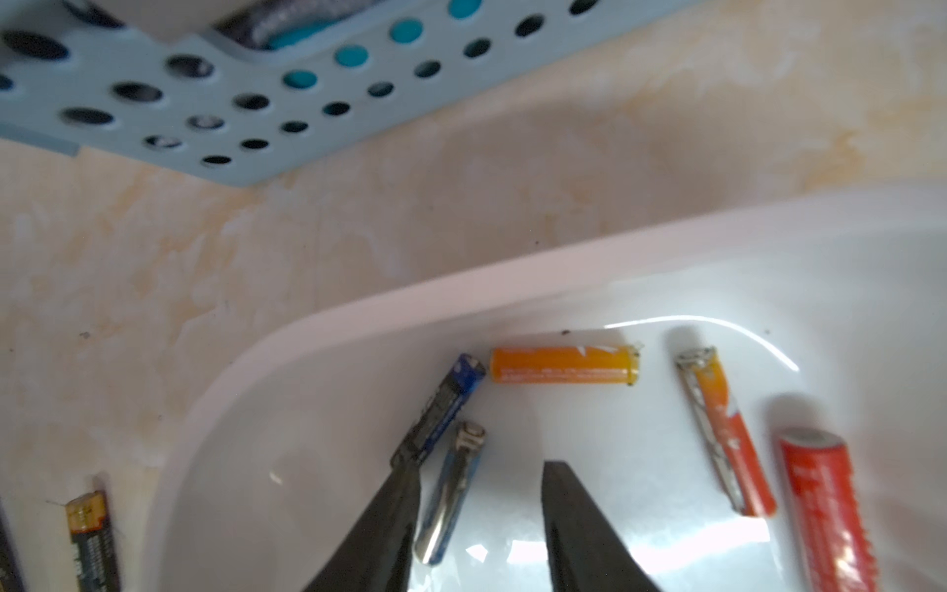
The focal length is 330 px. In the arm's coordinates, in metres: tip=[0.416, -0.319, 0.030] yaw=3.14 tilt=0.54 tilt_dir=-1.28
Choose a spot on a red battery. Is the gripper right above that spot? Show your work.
Red battery: at (836, 547)
Spot straight below the gripper: (487, 456)
Error right in the picture ~ 0.093 m
Error up in the picture ~ -0.012 m
Picture right, in the arm's axes = (cos(yaw), sin(yaw)) = (cos(3.14), sin(3.14)) = (-1.000, 0.002)
Picture up, in the arm's axes = (-sin(yaw), cos(yaw)) = (-0.002, -1.000)
Move = error right * picture right + error up * picture up = 0.093 * (-1.000, 0.002) + (-0.012) * (-0.002, -1.000) = (-0.093, 0.012) m
Goal = tip + move = (0.416, -0.319) + (-0.093, 0.012) = (0.323, -0.307) m
Distance to move = sqrt((-0.093)**2 + 0.012**2) = 0.094 m
Lined up (within 0.02 m)? 0.094 >= 0.02, so no
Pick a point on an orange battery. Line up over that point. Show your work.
Orange battery: at (590, 364)
Spot straight below the gripper: (487, 456)
Error right in the picture ~ 0.032 m
Error up in the picture ~ 0.031 m
Picture right, in the arm's axes = (cos(yaw), sin(yaw)) = (cos(3.14), sin(3.14)) = (-1.000, 0.002)
Picture up, in the arm's axes = (-sin(yaw), cos(yaw)) = (-0.002, -1.000)
Move = error right * picture right + error up * picture up = 0.032 * (-1.000, 0.002) + 0.031 * (-0.002, -1.000) = (-0.032, -0.031) m
Goal = tip + move = (0.416, -0.319) + (-0.032, -0.031) = (0.384, -0.350) m
Distance to move = sqrt((-0.032)**2 + (-0.031)**2) = 0.045 m
Lined up before moving (within 0.02 m)? 0.045 >= 0.02, so no
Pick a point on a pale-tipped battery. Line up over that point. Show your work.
Pale-tipped battery: at (458, 469)
Spot straight below the gripper: (487, 456)
Error right in the picture ~ -0.009 m
Error up in the picture ~ -0.003 m
Picture right, in the arm's axes = (cos(yaw), sin(yaw)) = (cos(3.14), sin(3.14)) = (-1.000, 0.002)
Picture up, in the arm's axes = (-sin(yaw), cos(yaw)) = (-0.002, -1.000)
Move = error right * picture right + error up * picture up = -0.009 * (-1.000, 0.002) + (-0.003) * (-0.002, -1.000) = (0.009, 0.003) m
Goal = tip + move = (0.416, -0.319) + (0.009, 0.003) = (0.425, -0.316) m
Distance to move = sqrt(0.009**2 + 0.003**2) = 0.009 m
Lined up before moving (within 0.02 m)? 0.009 < 0.02, so yes
